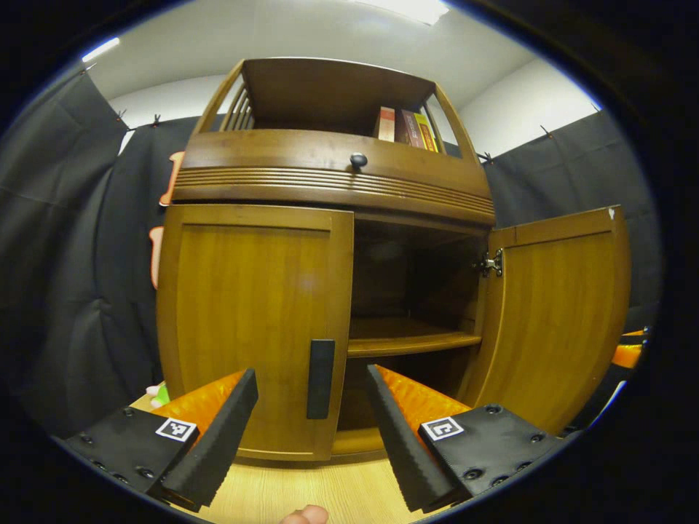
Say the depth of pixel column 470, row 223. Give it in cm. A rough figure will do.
37

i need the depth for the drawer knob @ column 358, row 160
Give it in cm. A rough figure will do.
31

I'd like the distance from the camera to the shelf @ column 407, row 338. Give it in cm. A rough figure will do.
38

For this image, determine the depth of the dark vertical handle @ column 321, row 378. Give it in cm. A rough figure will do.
28

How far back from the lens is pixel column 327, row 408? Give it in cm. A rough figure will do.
27

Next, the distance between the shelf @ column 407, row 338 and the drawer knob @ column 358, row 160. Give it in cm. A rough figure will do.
34

